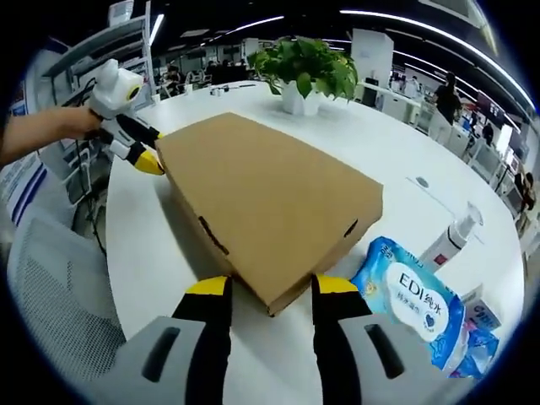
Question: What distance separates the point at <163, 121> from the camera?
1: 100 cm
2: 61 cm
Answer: 2

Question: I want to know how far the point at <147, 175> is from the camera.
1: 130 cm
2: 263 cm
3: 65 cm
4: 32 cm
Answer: 4

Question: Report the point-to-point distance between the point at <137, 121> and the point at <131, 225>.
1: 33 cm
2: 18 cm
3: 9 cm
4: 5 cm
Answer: 2

